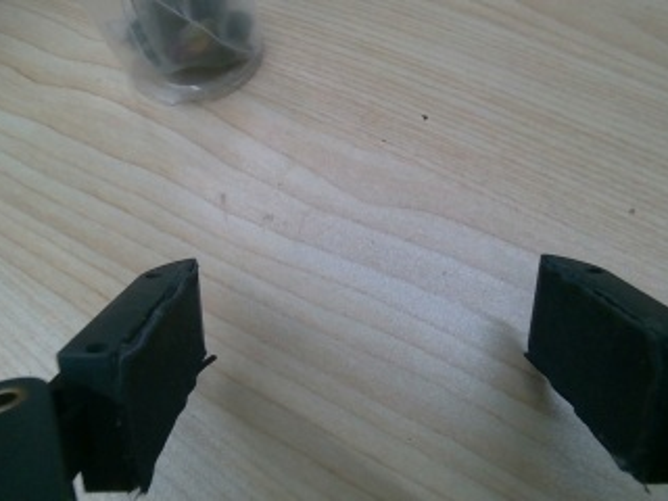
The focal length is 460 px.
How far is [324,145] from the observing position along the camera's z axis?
14.2 cm

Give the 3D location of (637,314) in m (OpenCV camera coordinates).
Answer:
(0.044, 0.009, 0.066)

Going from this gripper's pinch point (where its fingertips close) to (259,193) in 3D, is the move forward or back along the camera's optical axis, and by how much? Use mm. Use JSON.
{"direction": "forward", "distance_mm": 22}

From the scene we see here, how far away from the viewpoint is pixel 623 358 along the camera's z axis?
0.067 m

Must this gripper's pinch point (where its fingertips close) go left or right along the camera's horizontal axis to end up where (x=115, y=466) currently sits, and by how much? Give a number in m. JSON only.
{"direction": "left", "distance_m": 0.038}

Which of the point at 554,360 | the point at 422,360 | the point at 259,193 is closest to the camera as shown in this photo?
the point at 554,360

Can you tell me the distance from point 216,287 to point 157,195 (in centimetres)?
3.8

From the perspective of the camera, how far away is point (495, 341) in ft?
0.359

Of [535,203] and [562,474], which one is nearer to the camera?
[562,474]

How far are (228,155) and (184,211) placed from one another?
2.3cm

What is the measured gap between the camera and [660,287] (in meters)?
0.113

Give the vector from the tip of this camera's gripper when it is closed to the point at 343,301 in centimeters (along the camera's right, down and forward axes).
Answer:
(-0.5, 0.7, 0.4)

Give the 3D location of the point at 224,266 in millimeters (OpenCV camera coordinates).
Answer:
(-30, 4, 124)

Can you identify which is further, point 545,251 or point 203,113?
point 203,113

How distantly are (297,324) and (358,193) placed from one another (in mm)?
43

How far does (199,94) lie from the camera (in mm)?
155

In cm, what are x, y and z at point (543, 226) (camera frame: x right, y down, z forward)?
(5.7, -0.7, 12.3)

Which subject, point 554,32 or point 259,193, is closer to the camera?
point 259,193

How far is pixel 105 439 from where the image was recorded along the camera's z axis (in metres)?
0.061

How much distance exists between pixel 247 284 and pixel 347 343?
0.031m

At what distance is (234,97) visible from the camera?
6.11 inches

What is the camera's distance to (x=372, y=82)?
0.505 ft

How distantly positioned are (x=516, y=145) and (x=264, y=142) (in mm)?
78

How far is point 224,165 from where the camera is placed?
0.141 metres

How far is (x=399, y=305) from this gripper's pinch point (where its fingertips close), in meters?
0.012

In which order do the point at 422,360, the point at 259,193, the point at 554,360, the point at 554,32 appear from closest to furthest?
the point at 554,360 < the point at 422,360 < the point at 259,193 < the point at 554,32
